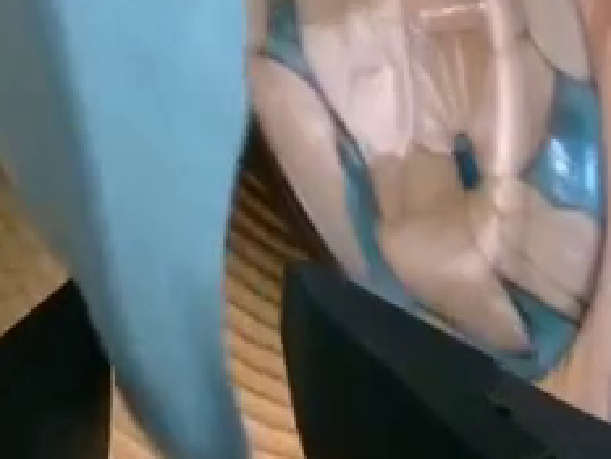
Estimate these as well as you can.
Q: Depth of point (583, 310) from the viewer (metres)? A rough figure will do.
A: 0.28 meters.
Q: the depth at point (572, 77) (metres)? A rough figure will do.
A: 0.31 meters.
Q: Report the depth difference of point (428, 64) with respect to point (145, 376). Use metres. A rough figure will do.
A: 0.17 meters.
Q: Depth difference? point (318, 124) vs. point (357, 444). Use metres. A rough figure will do.
A: 0.12 meters.
Q: I'd like the distance from the camera to point (48, 187). Use metres. A rough figure will do.
A: 0.08 meters.
